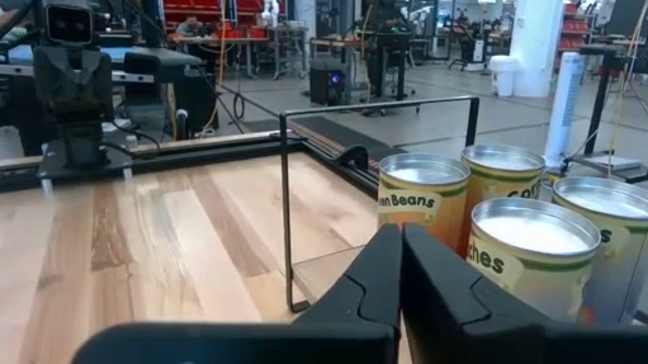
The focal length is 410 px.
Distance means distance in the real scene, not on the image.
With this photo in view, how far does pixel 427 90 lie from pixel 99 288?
4787mm

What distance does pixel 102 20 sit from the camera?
1.725 ft

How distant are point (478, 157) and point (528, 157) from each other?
0.041 metres

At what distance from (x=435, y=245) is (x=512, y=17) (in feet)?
18.669

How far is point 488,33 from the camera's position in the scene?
5.019 m

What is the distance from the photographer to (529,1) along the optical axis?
14.811ft

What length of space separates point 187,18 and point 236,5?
1.975ft

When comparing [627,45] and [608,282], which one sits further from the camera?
[627,45]

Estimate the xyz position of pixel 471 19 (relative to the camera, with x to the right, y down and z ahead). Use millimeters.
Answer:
(1867, -2058, 5054)

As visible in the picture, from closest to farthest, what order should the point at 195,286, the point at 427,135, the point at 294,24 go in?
the point at 195,286
the point at 427,135
the point at 294,24

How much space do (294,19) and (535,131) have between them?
3064 millimetres

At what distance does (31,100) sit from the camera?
958 millimetres

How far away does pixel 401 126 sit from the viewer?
13.283 feet

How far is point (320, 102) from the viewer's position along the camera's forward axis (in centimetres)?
487.6

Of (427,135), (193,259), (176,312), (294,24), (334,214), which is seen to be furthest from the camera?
(294,24)

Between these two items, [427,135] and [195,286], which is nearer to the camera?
[195,286]

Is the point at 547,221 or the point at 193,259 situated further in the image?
the point at 193,259

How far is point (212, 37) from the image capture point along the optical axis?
4.724 metres

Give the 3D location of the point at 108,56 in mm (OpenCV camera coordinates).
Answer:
(-256, -150, 513)

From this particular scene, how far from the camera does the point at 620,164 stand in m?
2.733

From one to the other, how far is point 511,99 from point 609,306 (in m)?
5.339

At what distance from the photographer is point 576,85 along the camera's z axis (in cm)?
281.6

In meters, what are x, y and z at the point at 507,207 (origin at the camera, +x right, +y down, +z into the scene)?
(0.111, 0.015, 0.242)
